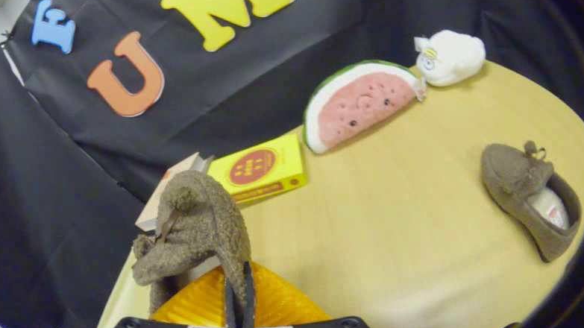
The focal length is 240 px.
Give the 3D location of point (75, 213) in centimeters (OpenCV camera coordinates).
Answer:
(-90.9, 26.5, 69.5)

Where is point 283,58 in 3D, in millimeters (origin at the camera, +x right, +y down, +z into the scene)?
(-16, -381, 694)

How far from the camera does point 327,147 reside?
0.551 metres

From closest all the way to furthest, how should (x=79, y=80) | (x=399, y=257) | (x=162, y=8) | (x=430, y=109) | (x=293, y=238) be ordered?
(x=399, y=257), (x=293, y=238), (x=430, y=109), (x=162, y=8), (x=79, y=80)

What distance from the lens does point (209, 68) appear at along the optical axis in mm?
701

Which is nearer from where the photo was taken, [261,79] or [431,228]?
[431,228]

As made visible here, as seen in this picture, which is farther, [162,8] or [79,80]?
[79,80]

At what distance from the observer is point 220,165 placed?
63.7 centimetres

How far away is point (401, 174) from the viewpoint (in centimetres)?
41.2

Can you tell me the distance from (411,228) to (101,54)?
43.47 inches

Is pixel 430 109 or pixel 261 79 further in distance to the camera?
pixel 261 79

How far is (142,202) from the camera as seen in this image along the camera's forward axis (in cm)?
101.9

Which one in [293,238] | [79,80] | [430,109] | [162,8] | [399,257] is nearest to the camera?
[399,257]

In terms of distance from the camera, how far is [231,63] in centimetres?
69.5

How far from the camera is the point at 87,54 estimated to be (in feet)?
1.911

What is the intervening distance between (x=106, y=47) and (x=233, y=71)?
52.9 centimetres

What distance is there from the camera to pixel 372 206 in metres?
0.395

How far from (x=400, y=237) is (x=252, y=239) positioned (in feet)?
0.950

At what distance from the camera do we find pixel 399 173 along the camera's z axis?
0.418 metres

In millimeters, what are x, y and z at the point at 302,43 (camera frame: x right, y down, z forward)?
(49, -429, 666)

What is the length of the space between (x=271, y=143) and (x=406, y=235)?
42.8cm

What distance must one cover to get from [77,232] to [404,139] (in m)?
1.223

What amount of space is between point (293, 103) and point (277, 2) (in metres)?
0.395
